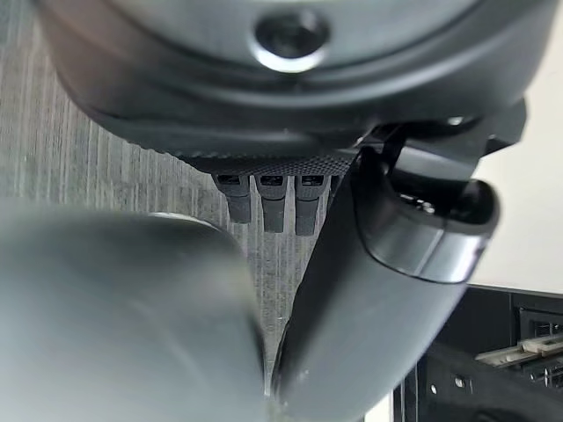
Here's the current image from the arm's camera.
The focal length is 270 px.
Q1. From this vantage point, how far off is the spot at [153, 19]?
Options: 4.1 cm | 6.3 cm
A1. 4.1 cm

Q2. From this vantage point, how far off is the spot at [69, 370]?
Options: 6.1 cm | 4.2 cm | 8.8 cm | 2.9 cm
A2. 6.1 cm

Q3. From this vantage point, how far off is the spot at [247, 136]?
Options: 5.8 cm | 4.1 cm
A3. 5.8 cm

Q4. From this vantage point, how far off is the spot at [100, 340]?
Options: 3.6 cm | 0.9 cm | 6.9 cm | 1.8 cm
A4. 6.9 cm

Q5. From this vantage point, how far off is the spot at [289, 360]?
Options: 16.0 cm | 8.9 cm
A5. 8.9 cm

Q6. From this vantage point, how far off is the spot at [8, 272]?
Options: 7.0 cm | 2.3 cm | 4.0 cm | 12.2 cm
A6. 7.0 cm

